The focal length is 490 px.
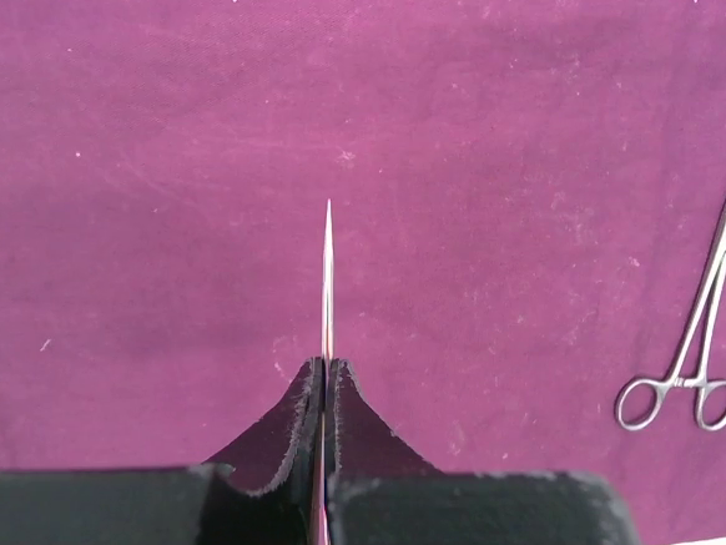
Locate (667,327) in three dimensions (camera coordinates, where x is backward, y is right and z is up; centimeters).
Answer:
(-23.8, 15.0, -2.7)

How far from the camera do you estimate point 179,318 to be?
204 mm

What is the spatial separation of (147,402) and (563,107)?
219 millimetres

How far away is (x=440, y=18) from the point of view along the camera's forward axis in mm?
189

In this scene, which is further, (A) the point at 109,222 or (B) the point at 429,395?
(B) the point at 429,395

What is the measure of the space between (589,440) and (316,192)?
18.8cm

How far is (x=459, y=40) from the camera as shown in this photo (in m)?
0.192

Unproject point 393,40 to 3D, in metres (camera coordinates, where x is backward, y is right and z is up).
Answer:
(-0.189, 0.012, 0.089)

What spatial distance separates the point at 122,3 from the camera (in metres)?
0.173

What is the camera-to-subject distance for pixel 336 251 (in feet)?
0.677

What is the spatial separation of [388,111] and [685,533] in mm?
287

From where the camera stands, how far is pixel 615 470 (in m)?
0.255

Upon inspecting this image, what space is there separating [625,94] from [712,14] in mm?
46

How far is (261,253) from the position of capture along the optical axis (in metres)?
0.202

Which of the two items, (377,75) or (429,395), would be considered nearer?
(377,75)

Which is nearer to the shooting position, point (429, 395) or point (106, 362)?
point (106, 362)

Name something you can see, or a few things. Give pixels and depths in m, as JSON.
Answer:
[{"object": "thin pointed silver instrument", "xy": [327, 271], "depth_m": 0.205}, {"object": "forceps", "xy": [700, 332], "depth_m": 0.241}, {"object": "cloth", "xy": [198, 168], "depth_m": 0.191}]

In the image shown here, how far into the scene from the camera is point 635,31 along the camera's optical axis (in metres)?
0.201
